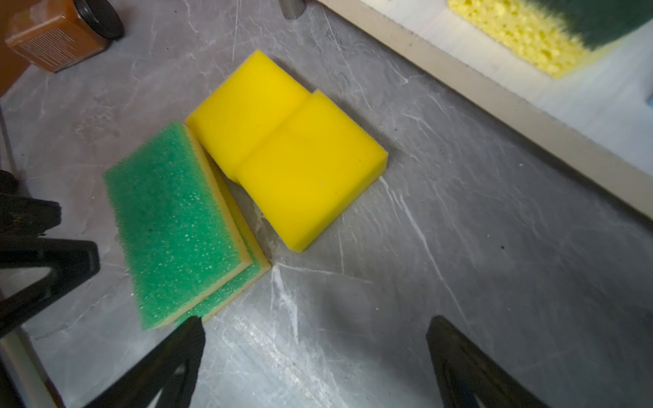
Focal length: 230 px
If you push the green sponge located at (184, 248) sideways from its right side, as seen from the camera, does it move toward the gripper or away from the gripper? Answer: away from the gripper
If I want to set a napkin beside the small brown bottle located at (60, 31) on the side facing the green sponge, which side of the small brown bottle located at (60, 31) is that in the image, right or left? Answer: right
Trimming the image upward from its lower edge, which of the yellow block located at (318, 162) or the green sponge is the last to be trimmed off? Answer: the yellow block
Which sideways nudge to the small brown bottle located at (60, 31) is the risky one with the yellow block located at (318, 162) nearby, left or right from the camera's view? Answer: right
